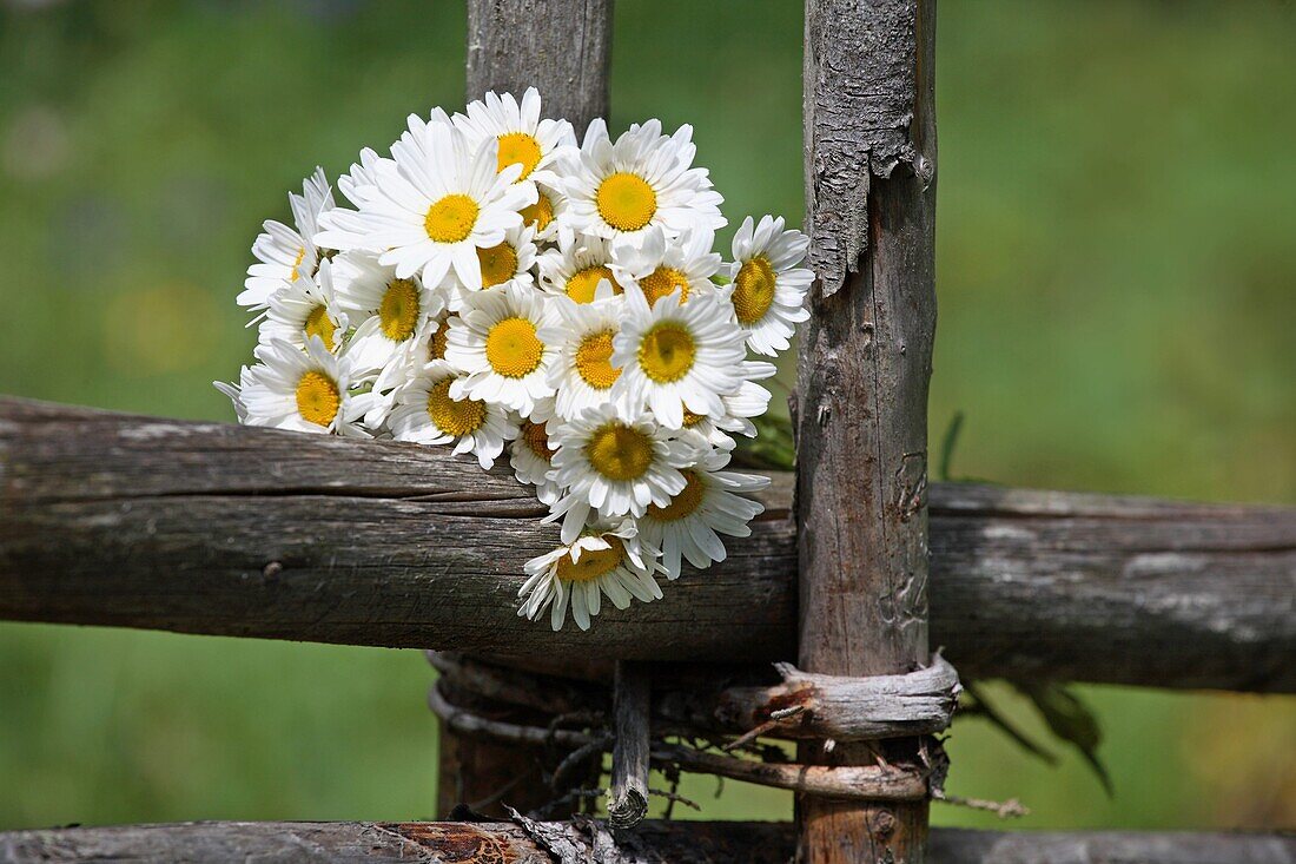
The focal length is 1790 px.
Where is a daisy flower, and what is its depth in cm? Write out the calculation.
Pixel: (432, 209)
Edges: (316, 241), (534, 185)
Size in pixels = sqrt((534 - 316)^2 + (241 - 185)^2) = 225 px
Actual size: about 5.9 cm
Depth = focal length * actual size / size in pixels = 1790 * 5.9 / 225 = 46.9 cm
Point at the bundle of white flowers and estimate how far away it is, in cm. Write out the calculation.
Pixel: (539, 332)
Edges: (269, 223), (751, 430)
Size in pixels = sqrt((751 - 269)^2 + (430 - 223)^2) = 525 px
Actual size: about 13.9 cm
Depth = focal length * actual size / size in pixels = 1790 * 13.9 / 525 = 47.4 cm
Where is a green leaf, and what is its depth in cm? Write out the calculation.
Pixel: (1070, 723)
Edges: (1038, 684), (1112, 793)
Size in pixels = sqrt((1112 - 1038)^2 + (793 - 684)^2) = 132 px
Actual size: about 4.7 cm
Depth = focal length * actual size / size in pixels = 1790 * 4.7 / 132 = 63.7 cm
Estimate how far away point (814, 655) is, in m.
0.516
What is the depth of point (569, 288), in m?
0.475
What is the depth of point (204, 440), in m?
0.434
